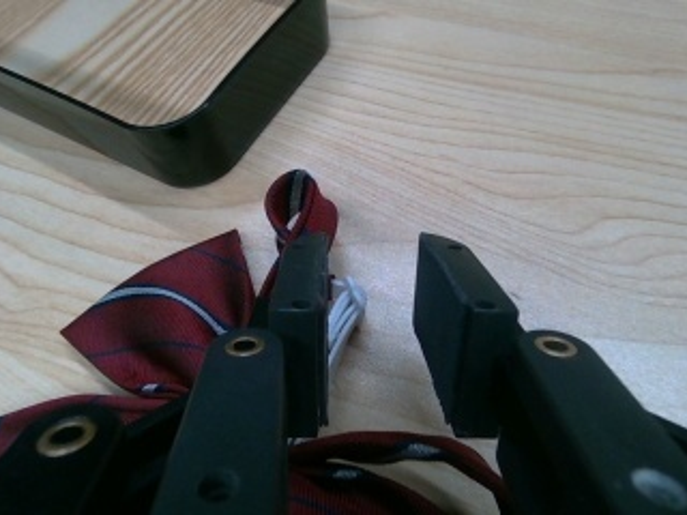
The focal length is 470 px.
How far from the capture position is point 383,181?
155mm

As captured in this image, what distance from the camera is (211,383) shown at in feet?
0.21

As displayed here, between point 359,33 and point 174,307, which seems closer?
point 174,307

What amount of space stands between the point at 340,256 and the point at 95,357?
0.07m

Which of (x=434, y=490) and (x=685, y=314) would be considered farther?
(x=685, y=314)

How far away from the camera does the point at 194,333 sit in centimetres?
11.7

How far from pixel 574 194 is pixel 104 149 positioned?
0.525 feet

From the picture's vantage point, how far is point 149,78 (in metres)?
0.18

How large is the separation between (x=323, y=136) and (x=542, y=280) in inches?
3.44

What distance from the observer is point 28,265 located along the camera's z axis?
0.15 m

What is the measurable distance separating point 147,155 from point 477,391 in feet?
0.40

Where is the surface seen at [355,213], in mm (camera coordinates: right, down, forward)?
(4, -14, 150)

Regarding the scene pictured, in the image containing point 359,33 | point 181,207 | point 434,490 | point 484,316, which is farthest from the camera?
point 359,33

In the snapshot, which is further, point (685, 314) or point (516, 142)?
point (516, 142)

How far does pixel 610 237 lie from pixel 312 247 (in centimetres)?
9.5

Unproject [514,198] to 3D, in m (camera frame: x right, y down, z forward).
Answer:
(0.054, -0.019, 0.148)

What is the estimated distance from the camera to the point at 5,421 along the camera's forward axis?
0.11m

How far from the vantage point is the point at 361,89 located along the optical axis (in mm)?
176

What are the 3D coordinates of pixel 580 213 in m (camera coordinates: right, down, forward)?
(0.072, -0.013, 0.143)

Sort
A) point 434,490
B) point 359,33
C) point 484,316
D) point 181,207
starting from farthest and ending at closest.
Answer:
point 359,33 > point 181,207 > point 434,490 > point 484,316

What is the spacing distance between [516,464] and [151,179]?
146 mm

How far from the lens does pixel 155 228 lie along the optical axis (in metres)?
0.15

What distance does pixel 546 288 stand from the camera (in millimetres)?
133
